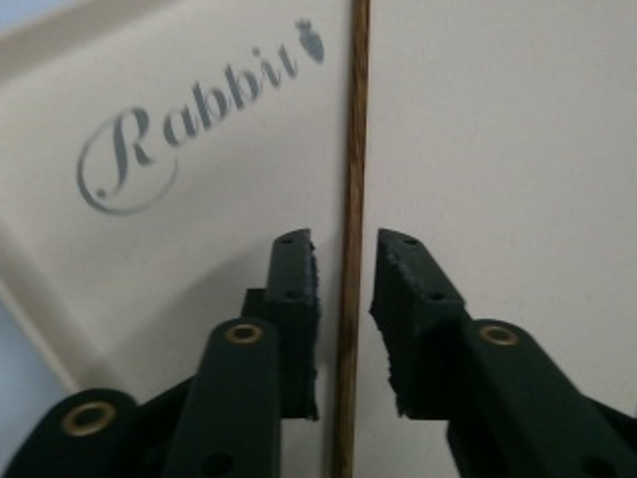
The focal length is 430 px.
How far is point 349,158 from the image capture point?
148 millimetres

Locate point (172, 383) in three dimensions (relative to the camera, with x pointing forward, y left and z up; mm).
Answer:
(113, 39, -38)

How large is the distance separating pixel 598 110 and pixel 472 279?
0.322ft

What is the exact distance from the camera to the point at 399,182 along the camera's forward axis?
148 mm

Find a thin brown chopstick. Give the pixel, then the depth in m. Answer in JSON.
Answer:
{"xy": [349, 200], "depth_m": 0.141}

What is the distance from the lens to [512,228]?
149mm

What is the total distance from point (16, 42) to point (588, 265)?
0.200 meters

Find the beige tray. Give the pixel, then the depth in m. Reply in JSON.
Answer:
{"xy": [530, 150], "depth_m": 0.163}

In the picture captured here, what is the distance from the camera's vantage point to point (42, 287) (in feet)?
0.373

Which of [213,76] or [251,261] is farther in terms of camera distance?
[213,76]

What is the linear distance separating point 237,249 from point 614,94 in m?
0.168

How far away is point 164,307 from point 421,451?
0.081 m

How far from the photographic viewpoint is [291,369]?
7.2 centimetres

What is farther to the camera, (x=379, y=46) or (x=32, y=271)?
(x=379, y=46)

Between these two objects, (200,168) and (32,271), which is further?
(200,168)

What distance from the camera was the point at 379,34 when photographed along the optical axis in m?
0.172

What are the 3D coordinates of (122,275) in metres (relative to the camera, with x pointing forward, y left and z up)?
(0.121, 0.056, -0.010)

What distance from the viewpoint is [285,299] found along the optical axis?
0.074m

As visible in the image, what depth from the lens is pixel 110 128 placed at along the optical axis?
5.39 inches
